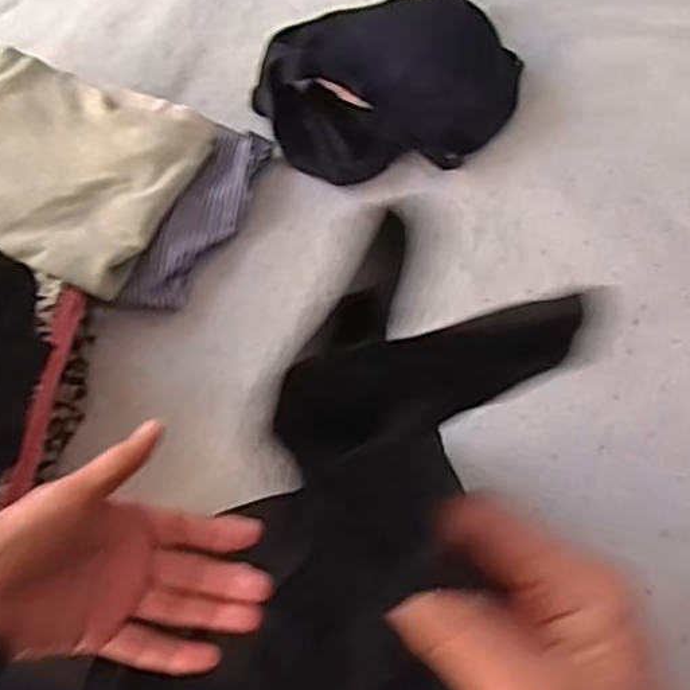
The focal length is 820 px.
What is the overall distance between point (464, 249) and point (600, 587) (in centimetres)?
38.8

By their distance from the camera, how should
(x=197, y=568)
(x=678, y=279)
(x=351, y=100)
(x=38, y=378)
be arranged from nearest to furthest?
(x=197, y=568) → (x=38, y=378) → (x=678, y=279) → (x=351, y=100)

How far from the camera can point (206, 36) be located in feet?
2.38

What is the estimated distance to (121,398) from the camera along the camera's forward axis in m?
0.57

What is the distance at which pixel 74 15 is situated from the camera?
75.1 cm

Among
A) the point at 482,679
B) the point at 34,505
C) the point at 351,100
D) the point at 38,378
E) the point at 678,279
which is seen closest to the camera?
the point at 482,679

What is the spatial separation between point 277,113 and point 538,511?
356 mm

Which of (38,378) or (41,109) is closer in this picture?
(38,378)

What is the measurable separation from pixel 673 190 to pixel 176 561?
1.490 ft

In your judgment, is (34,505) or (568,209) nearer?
(34,505)

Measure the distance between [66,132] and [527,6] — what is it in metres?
0.41

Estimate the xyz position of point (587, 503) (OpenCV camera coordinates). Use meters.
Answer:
(0.154, 0.101, 0.519)

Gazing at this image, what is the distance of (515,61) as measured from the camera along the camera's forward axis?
0.67m

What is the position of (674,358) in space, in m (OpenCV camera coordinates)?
(0.226, 0.009, 0.554)

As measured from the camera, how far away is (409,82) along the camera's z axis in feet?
2.03

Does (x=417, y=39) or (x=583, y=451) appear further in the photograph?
(x=417, y=39)

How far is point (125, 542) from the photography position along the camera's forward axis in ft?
1.41

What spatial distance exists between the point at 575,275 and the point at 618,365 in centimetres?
7.6

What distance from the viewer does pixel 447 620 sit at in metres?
0.24

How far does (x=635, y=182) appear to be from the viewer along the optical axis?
2.066 ft

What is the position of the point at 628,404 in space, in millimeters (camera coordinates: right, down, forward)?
(190, 39, 544)

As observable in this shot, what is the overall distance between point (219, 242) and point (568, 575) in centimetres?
41.5

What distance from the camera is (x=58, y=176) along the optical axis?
60.4cm
